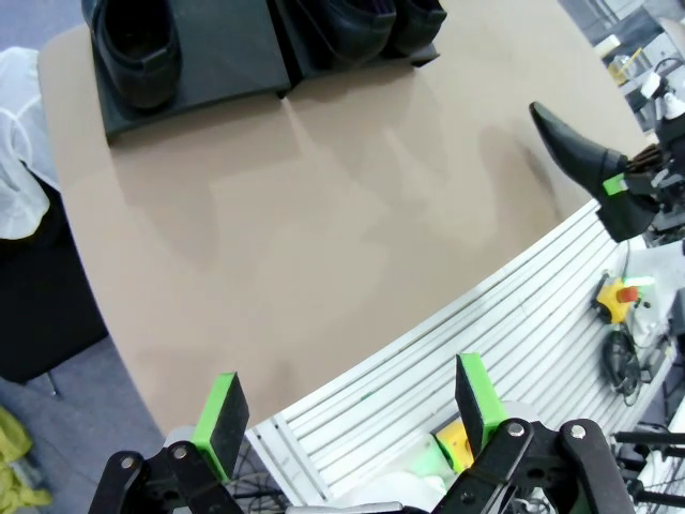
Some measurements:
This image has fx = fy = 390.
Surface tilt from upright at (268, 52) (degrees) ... 78
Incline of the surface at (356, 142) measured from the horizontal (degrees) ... 0
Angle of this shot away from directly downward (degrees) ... 21
